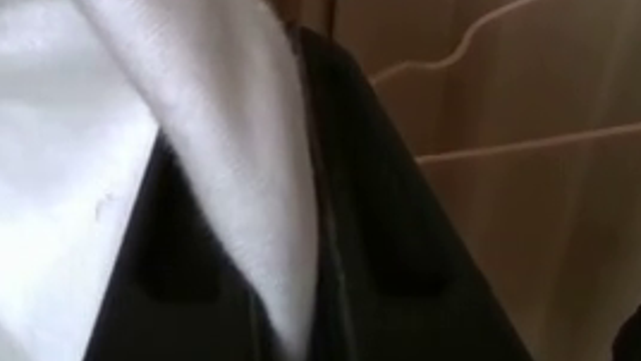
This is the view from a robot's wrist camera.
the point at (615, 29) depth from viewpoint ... 777 mm
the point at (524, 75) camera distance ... 824 mm
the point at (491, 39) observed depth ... 815 mm
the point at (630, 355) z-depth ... 590 mm
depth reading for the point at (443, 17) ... 861 mm
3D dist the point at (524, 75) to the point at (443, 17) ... 107 mm
